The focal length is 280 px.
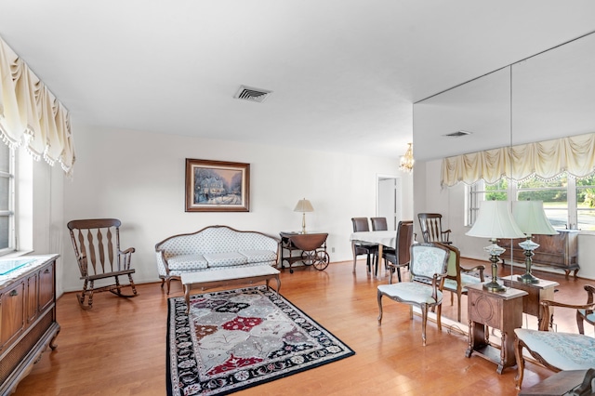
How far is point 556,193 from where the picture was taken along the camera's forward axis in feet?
6.84

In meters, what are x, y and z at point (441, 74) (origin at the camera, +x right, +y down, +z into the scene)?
(1.22, -1.04, 2.41)

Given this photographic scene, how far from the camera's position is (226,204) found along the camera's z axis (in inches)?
189

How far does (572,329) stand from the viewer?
193 cm

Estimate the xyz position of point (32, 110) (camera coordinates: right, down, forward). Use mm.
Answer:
(-2045, -677, 2195)

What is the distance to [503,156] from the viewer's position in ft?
7.79

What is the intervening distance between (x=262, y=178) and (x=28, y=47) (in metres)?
3.46

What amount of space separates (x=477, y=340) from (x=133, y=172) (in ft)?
14.9

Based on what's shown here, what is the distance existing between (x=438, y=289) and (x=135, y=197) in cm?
410

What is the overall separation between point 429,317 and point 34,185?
432cm

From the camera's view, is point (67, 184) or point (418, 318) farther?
point (67, 184)

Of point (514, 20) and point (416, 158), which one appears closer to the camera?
point (514, 20)

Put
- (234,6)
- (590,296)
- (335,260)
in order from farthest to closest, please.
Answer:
(335,260) > (590,296) > (234,6)

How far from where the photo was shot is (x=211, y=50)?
2.01 meters

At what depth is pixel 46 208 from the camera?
10.7ft

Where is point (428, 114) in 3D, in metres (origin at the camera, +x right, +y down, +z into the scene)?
(1.39, -0.88, 3.03)

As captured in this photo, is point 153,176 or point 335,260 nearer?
point 153,176

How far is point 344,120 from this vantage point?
12.1ft

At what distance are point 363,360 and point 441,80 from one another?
95.3 inches

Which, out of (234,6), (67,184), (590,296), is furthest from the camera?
(67,184)

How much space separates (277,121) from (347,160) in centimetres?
260

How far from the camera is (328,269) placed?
17.1 ft

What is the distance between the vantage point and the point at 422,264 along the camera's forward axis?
2.85 meters
